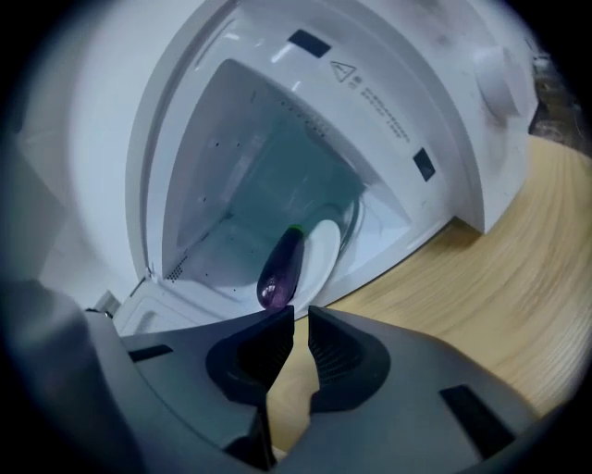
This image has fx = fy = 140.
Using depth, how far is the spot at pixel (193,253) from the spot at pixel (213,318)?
roughly 0.13 m
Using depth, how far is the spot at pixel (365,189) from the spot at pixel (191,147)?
roughly 0.20 m
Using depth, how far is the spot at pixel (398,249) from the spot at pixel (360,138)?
roughly 0.10 m
